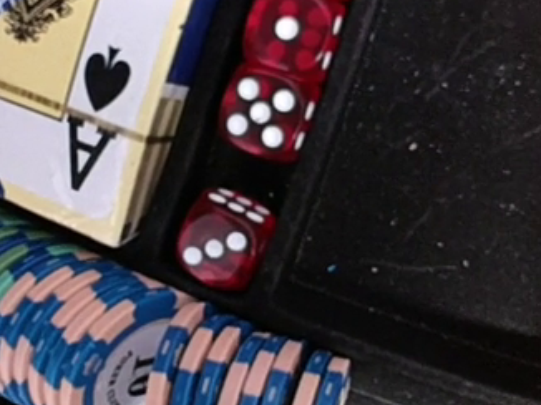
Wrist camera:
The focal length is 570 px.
**What is the distance between the camera and point (331, 57)? Tell me briefly.**
Maybe 4.1 inches.

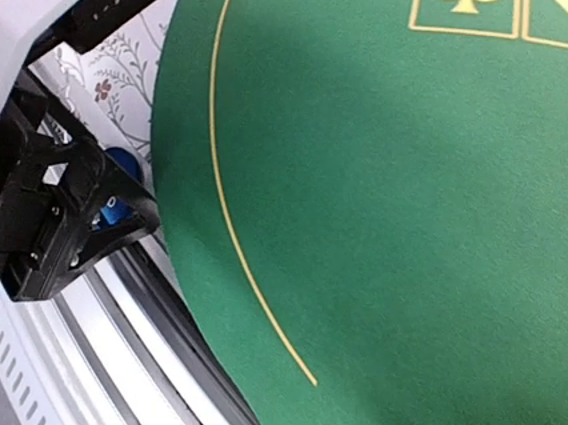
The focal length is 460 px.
**What is the distance between the camera and point (346, 261)? Tell me briefly.**
Maybe 6.3 inches.

